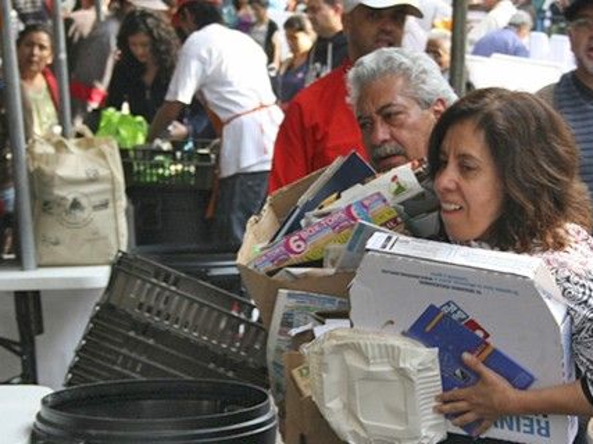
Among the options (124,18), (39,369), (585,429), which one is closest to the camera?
(585,429)

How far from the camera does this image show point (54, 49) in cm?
790

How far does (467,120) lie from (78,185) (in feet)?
11.0

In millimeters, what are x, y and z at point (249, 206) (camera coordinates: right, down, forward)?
(-240, -81, 8621)

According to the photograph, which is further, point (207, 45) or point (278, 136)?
point (207, 45)

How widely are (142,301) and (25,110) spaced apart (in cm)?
420

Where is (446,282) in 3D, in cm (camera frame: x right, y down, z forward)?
(27, 11, 300)

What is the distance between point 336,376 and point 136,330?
41.8 inches

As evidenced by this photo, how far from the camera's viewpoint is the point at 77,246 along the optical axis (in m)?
6.43

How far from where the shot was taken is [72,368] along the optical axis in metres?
4.14

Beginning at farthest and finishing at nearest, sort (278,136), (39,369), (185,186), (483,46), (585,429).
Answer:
(483,46)
(185,186)
(39,369)
(278,136)
(585,429)

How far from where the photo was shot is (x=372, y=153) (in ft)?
14.0

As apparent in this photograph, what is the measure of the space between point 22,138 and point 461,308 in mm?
3502

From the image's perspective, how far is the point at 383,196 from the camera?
3.64 meters

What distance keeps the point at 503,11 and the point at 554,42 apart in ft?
4.46

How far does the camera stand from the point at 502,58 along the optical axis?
1170 cm

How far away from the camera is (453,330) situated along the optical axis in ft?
10.1

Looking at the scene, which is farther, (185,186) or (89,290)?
(185,186)

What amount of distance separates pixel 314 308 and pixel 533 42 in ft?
45.0

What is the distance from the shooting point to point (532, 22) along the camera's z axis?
1871 cm

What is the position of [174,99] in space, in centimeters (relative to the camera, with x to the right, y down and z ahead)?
(-63, -63, 869)

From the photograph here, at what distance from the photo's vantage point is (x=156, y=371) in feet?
13.4
